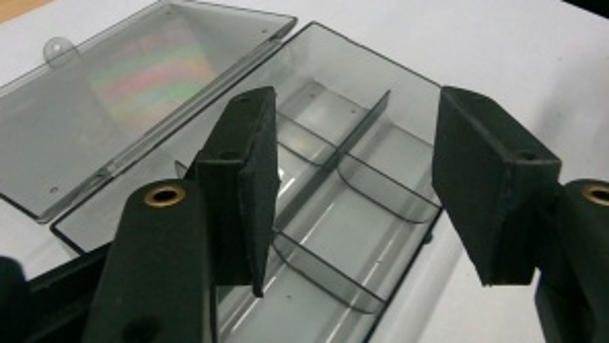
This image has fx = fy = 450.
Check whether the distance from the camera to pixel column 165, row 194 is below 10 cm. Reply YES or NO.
YES.

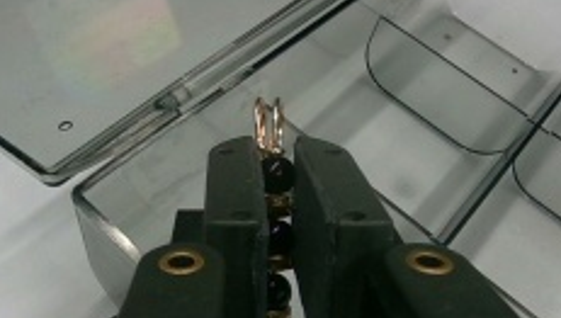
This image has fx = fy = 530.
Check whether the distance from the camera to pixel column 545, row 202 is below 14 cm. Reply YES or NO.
NO.

